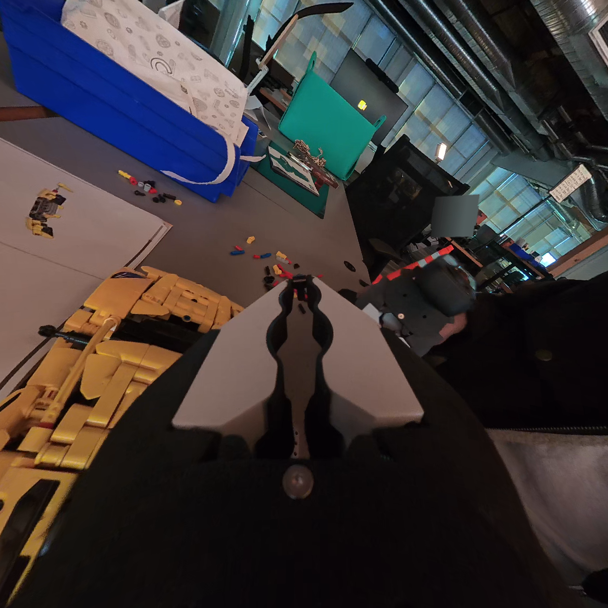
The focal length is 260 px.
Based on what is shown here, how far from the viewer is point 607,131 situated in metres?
3.729

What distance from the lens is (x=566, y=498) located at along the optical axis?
0.804ft

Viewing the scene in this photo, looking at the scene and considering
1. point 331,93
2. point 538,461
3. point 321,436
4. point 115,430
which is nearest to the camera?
point 115,430

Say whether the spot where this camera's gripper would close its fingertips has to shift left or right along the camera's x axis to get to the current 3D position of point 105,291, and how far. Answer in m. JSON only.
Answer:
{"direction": "left", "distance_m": 0.136}

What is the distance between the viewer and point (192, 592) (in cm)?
3.8

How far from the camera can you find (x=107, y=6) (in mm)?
352

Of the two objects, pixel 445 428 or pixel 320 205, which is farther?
pixel 320 205

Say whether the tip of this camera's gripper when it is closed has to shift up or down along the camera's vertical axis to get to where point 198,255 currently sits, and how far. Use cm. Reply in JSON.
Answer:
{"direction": "up", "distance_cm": 4.6}

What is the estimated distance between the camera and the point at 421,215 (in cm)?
114.0

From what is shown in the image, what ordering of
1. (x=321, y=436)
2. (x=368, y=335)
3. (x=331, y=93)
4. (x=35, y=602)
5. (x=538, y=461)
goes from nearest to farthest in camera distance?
(x=35, y=602)
(x=368, y=335)
(x=321, y=436)
(x=538, y=461)
(x=331, y=93)

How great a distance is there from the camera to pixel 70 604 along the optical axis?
36 mm

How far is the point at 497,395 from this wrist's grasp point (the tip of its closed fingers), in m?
0.318

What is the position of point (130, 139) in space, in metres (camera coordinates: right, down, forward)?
(-0.245, -0.233, 0.361)

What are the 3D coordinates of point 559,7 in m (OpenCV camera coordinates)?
(2.338, -2.715, 2.333)

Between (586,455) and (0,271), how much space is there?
0.516 m

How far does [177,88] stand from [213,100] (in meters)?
0.060

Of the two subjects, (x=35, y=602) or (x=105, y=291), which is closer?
(x=35, y=602)

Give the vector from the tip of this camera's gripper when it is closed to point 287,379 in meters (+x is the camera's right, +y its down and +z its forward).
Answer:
(-0.018, 0.096, 0.123)

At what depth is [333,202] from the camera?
2.968ft

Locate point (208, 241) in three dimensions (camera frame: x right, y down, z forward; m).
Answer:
(-0.132, -0.086, 0.353)

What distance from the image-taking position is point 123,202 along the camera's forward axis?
30.7 cm

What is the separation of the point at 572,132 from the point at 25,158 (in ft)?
21.652

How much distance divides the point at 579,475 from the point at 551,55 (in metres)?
5.639

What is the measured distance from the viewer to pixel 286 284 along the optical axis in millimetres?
125

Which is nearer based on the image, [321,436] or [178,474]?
[178,474]

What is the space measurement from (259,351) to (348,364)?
0.097ft

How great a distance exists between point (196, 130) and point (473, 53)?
614.3 cm
